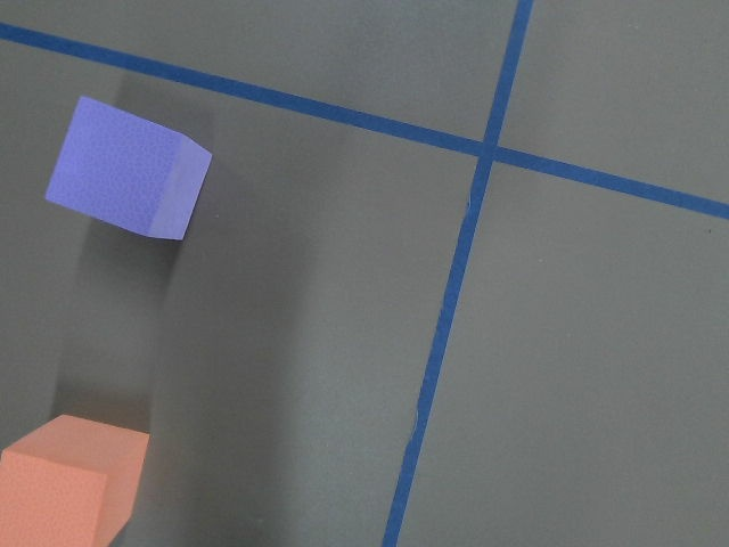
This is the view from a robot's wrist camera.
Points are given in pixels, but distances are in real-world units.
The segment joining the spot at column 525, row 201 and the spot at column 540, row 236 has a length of 3 centimetres.
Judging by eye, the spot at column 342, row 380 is 36 centimetres from the camera.
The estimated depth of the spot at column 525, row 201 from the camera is 36 centimetres.
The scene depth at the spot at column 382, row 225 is 35 centimetres.
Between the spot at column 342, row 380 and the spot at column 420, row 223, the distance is 12 centimetres.
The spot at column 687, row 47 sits 35 centimetres from the camera.
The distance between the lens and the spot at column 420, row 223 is 35 centimetres.
